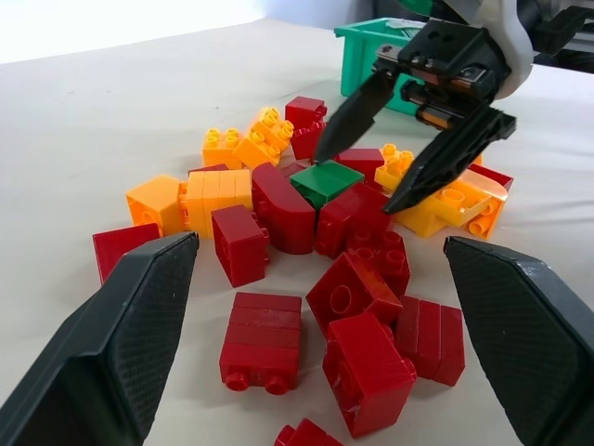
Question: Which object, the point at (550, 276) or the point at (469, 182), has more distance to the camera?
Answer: the point at (469, 182)

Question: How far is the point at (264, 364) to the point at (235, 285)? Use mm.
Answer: 64 millimeters

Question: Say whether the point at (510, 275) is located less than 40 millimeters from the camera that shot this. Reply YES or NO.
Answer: NO

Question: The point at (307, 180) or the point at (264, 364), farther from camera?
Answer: the point at (307, 180)

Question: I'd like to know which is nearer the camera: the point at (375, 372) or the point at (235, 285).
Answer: the point at (375, 372)

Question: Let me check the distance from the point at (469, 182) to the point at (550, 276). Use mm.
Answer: 174 millimeters

